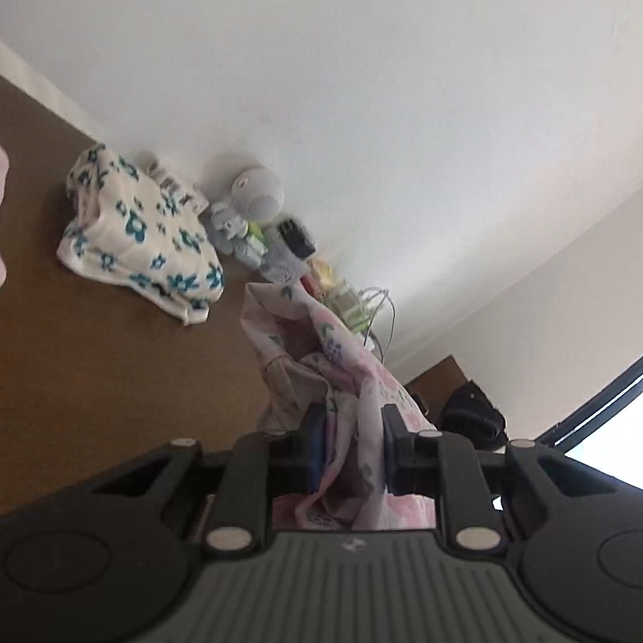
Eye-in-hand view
<question>Is the white round speaker too wide for the robot's fingers, which open to 3 centimetres?
A) No
B) Yes</question>
<answer>B)</answer>
<question>camera frame: the location of the box at column 293, row 244 relative to the white round speaker at column 253, row 187, as left/right, up/down, forward/back distances?
A) 3.9 centimetres right, 6.1 centimetres up, 15.7 centimetres forward
B) 3.9 centimetres right, 6.1 centimetres down, 15.7 centimetres forward
C) 3.9 centimetres left, 6.1 centimetres down, 15.7 centimetres forward
D) 3.9 centimetres left, 6.1 centimetres up, 15.7 centimetres forward</question>
<answer>B)</answer>
